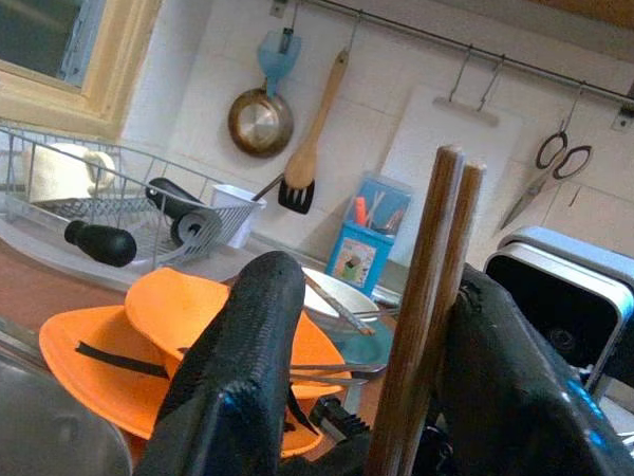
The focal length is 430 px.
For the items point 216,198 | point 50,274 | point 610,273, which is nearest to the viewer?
point 610,273

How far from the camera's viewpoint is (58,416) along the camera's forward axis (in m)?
0.301

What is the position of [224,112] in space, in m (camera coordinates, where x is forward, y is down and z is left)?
(0.908, -0.266, 0.198)

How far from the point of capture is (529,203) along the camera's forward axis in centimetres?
81.7

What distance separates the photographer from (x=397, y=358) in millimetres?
84

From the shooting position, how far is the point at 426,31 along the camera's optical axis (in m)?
0.813

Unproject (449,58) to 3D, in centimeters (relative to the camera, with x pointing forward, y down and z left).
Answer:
(81.1, -34.4, -25.5)

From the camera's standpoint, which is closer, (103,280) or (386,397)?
(386,397)

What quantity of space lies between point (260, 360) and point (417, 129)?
0.834 metres

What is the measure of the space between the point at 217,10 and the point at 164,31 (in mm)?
154

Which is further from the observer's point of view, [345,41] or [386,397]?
[345,41]

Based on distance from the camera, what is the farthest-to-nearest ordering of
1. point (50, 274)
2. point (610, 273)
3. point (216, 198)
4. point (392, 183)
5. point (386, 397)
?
point (392, 183) > point (216, 198) > point (50, 274) > point (610, 273) > point (386, 397)

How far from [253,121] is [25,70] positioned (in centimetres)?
38.4

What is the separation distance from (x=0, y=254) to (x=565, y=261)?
0.528m

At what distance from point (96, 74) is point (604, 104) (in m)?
0.918

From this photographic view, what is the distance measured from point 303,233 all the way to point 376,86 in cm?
33.4

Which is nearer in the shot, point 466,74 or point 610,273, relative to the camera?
point 610,273

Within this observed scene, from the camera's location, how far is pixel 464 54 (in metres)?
0.806

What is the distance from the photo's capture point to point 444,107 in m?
0.824

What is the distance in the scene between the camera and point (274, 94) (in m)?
0.862

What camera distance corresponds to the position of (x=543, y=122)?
2.608ft

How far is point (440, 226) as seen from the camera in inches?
3.14

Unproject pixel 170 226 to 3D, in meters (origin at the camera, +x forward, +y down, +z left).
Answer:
(0.617, -0.015, 0.212)
